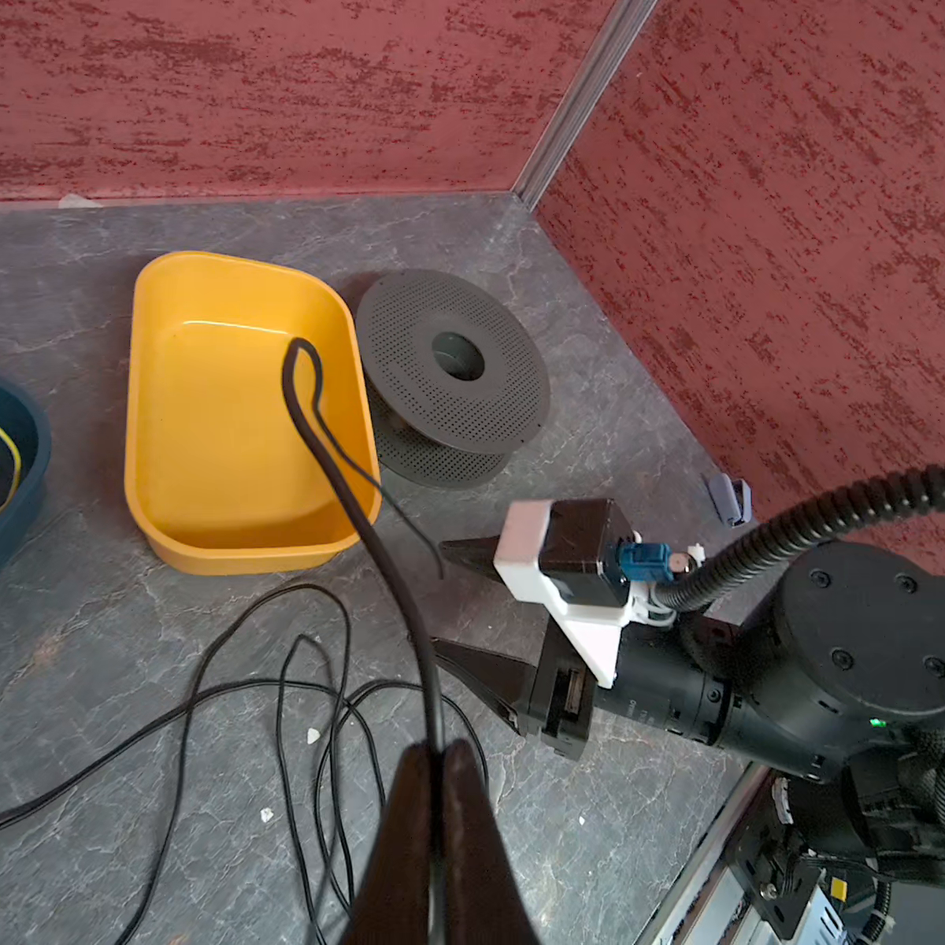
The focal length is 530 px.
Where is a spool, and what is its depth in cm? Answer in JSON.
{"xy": [460, 391], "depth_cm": 47.3}
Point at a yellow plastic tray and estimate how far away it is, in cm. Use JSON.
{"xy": [229, 490], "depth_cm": 41.1}
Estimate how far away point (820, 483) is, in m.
0.678
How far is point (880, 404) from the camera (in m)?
0.609
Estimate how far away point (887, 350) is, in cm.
59.1
